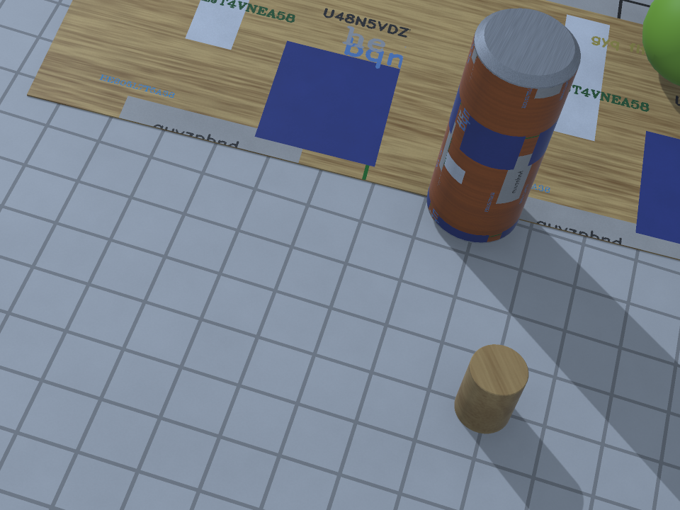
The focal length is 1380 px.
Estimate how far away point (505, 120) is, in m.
0.676
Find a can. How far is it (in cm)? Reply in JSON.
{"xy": [501, 122], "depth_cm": 67.8}
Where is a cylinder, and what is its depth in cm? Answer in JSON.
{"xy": [491, 388], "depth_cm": 66.3}
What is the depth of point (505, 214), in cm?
73.9
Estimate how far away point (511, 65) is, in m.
0.656
